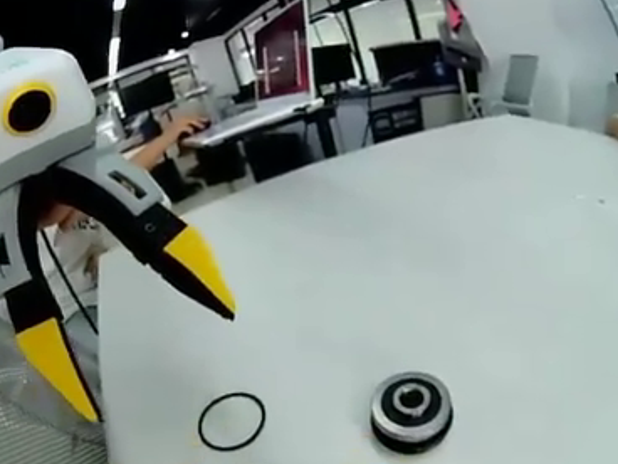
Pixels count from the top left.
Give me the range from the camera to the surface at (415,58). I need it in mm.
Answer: approximately 2677 mm
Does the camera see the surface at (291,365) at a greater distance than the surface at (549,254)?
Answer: no
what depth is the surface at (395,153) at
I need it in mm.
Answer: approximately 646 mm
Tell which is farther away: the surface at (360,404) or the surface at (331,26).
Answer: the surface at (331,26)
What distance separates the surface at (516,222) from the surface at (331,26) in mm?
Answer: approximately 4100 mm
